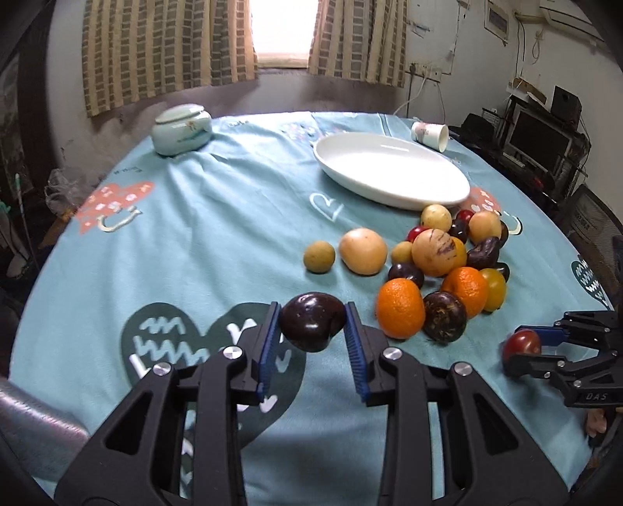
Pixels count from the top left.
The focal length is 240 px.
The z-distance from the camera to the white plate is 36.7 cm.
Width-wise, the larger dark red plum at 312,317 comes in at 2.7 cm.
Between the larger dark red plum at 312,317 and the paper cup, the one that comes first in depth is the larger dark red plum.
